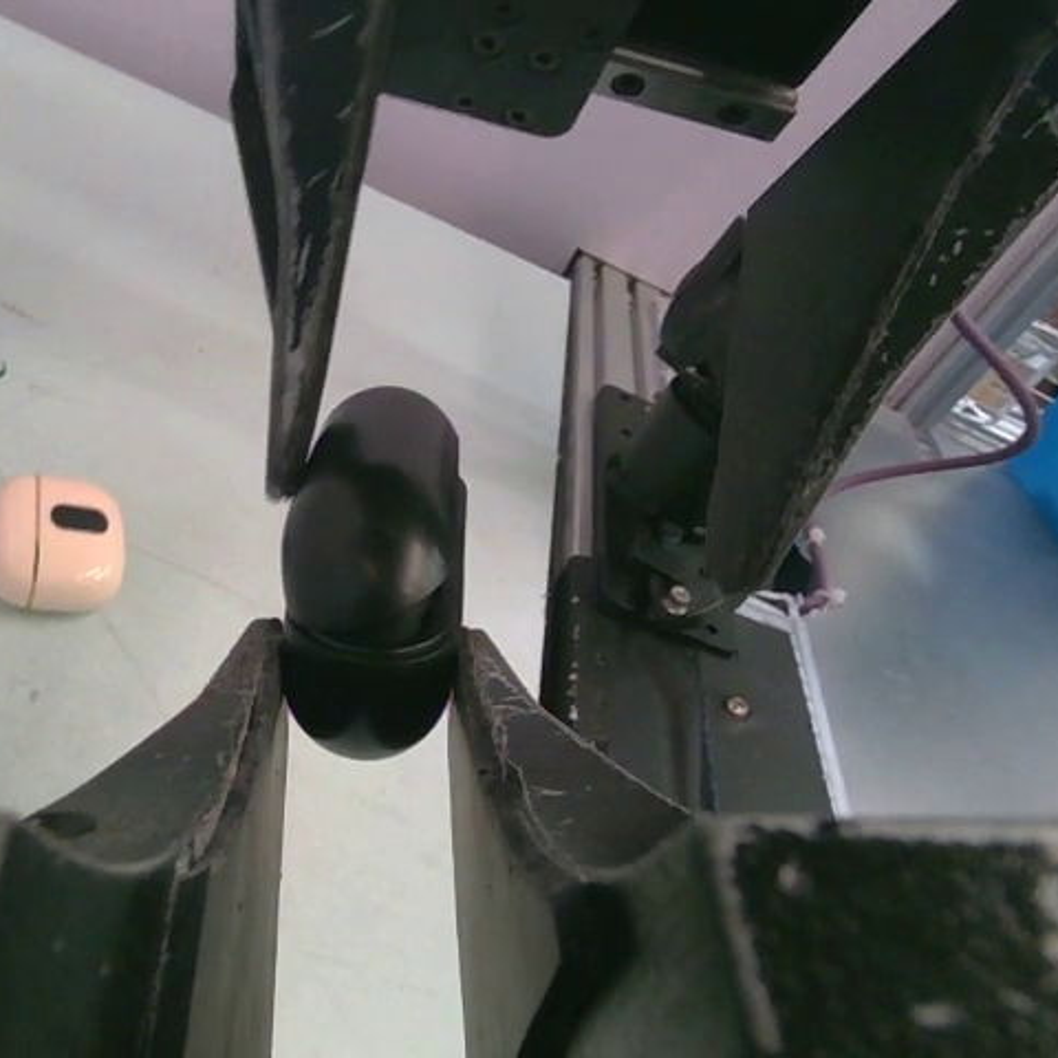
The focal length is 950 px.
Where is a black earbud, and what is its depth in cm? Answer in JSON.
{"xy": [375, 512], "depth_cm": 12.5}
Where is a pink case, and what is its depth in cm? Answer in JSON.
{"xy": [51, 523], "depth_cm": 31.0}
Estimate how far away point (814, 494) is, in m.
0.140
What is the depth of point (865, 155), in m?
0.140
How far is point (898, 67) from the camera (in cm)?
13.7
